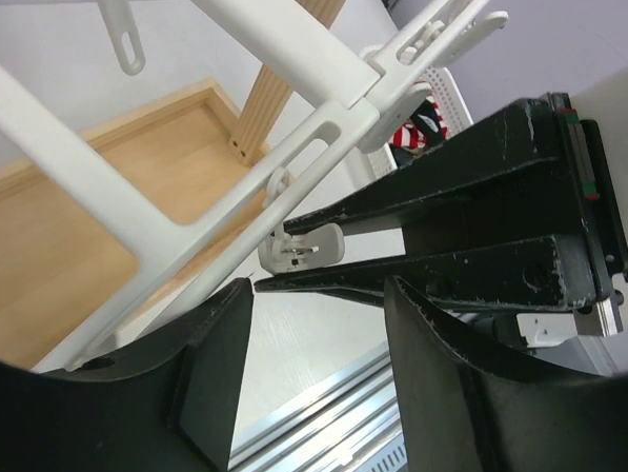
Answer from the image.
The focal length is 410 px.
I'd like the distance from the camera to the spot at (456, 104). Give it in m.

Approximately 0.841 meters.

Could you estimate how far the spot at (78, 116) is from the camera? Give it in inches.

About 23.2 inches.

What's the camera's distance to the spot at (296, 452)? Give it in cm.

It's 55.8 centimeters away.

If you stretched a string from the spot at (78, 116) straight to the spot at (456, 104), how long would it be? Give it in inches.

Estimated: 27.1 inches.

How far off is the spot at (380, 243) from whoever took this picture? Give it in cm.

Somewhere near 73.6 centimeters.

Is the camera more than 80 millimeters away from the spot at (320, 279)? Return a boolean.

True

